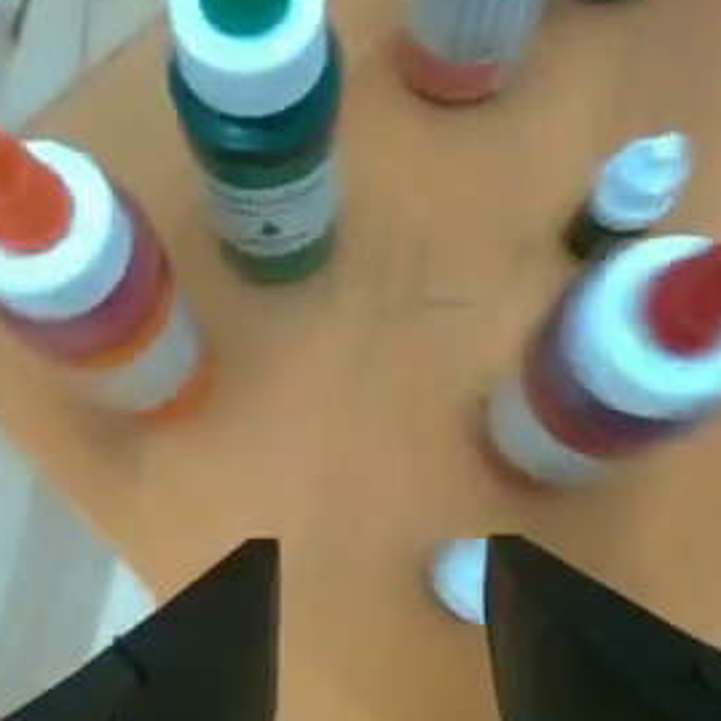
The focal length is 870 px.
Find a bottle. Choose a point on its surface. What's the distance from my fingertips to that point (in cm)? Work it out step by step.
Where the fingertips would meet: pixel (392, 581), depth: about 11.0 cm
Bottle: pixel (255, 68), depth: about 14.6 cm
Forward = object depth - fingertip depth = 14.6 - 11.0 = 3.6 cm
Right of the fingertips: about -2.0 cm
Down from the fingertips: about -8.0 cm
Total distance = sqrt(forward^2 + right^2 + down^2) = sqrt(3.6^2 + (-2.0)^2 + (-8.0)^2) = 9.0 cm
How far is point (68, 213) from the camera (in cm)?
13.6
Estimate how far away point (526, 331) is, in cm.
23.5
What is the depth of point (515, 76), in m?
0.249
